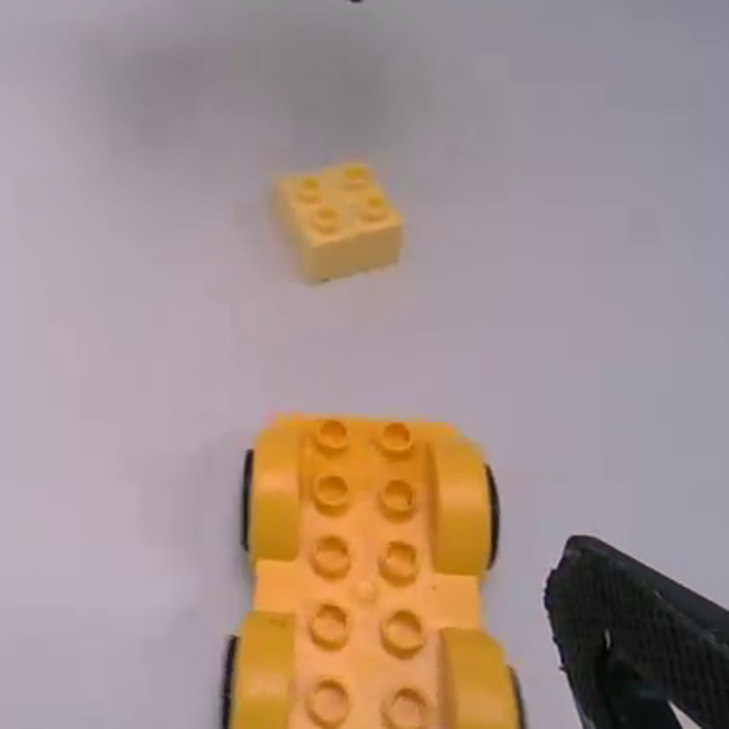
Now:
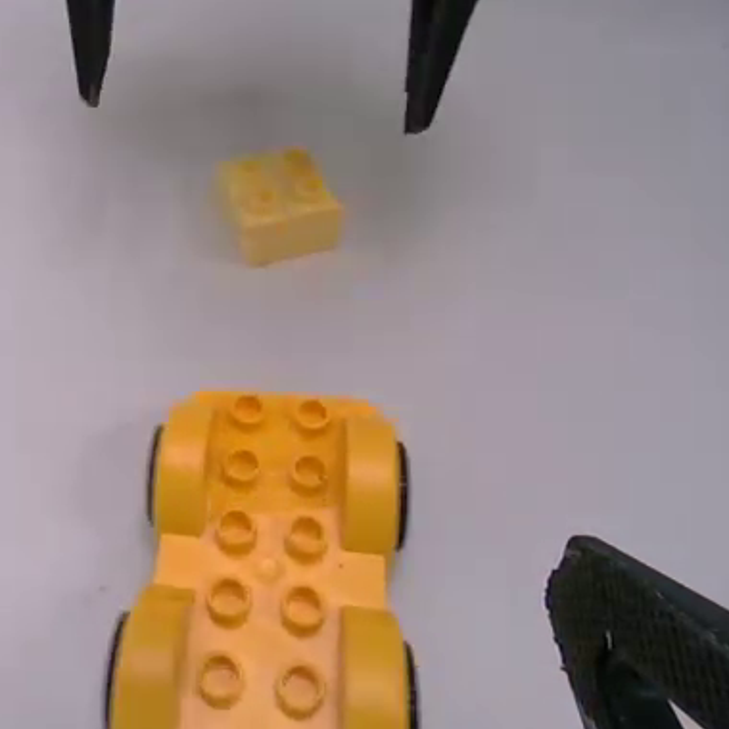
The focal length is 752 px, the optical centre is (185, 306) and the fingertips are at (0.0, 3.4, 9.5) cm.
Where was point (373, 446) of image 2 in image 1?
[461, 469]
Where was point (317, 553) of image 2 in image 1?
[411, 576]
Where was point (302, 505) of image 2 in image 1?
[393, 529]
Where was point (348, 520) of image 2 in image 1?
[441, 543]
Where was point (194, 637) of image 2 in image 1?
[300, 661]
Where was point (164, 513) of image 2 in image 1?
[259, 538]
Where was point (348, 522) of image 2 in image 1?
[441, 545]
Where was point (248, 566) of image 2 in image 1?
[346, 589]
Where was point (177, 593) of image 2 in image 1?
[280, 618]
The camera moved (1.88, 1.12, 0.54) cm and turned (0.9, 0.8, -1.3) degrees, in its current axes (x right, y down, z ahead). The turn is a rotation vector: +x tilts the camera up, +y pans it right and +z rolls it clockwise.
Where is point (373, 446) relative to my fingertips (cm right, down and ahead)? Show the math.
Match in image 1: (461, 469)
Lens distortion: small
Without the rotation = (461, 469) rotated by (-0.9, -0.8, 1.3) degrees = (446, 487)
Disparity in x = 446 - 373 = 73 px
Pixels from centre = 446 - 185 = 261 px
Depth = (focal length · move right - pixels from centre · move ahead) / disparity = (752 · 1.88 - 261 · 0.54) / 73 = (1413.76 - 140.94) / 73 = 1272.82 / 73 = 17.4 cm
Right of the camera = (x - centre x) · depth / focal length = (373 - 185) · 17.4 / 752 = 4.3 cm
Down from the camera = (y - centre y) · depth / focal length = (446 - 306) · 17.4 / 752 = 3.2 cm
From the fingertips = (right, down, depth) - fingertips = (4.3, 3.2, 17.4) - (0.0, 3.4, 9.5) = (4.3, -0.2, 7.9) cm
Would the fingertips close on that exact spot? no
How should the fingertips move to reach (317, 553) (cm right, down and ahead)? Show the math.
Match in image 1: (411, 576)
Lens distortion: small
Without the rotation = (411, 576) rotated by (-0.9, -0.8, 1.3) degrees = (395, 593)
Disparity in x = 395 - 317 = 78 px
Pixels from centre = 395 - 185 = 210 px
Depth = (focal length · move right - pixels from centre · move ahead) / disparity = (752 · 1.88 - 210 · 0.54) / 78 = (1413.76 - 113.4) / 78 = 1300.36 / 78 = 16.7 cm
Right of the camera = (x - centre x) · depth / focal length = (317 - 185) · 16.7 / 752 = 2.9 cm
Down from the camera = (y - centre y) · depth / focal length = (553 - 306) · 16.7 / 752 = 5.5 cm
From the fingertips = (right, down, depth) - fingertips = (2.9, 5.5, 16.7) - (0.0, 3.4, 9.5) = (2.9, 2.1, 7.2) cm
Would the fingertips close on that exact spot? no
